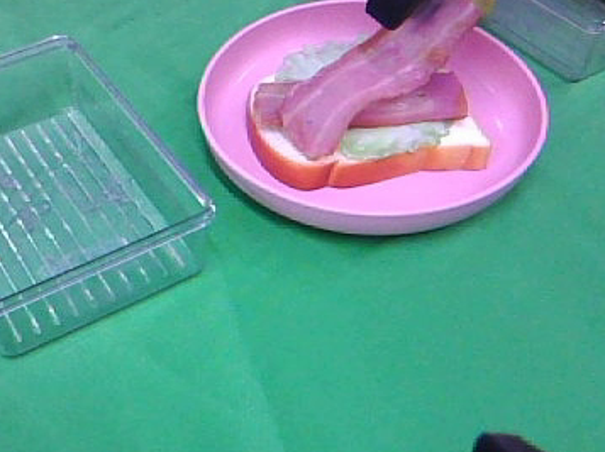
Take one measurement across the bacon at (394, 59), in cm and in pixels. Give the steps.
Real size ≈ 12.6 cm
Edges: (288, 136), (473, 3)
Size in pixels = √((473 - 288)² + (136 - 3)²) = 228 px
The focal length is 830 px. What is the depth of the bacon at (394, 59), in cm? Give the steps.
Distance from the camera = focal length × real size / size in pixels = 830 × 12.6 / 228 = 45.9 cm
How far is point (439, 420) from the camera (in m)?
0.404
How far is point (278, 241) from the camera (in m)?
0.483
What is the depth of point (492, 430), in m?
0.400
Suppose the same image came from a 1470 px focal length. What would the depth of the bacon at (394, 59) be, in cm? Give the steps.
Distance from the camera = focal length × real size / size in pixels = 1470 × 12.6 / 228 = 81.2 cm
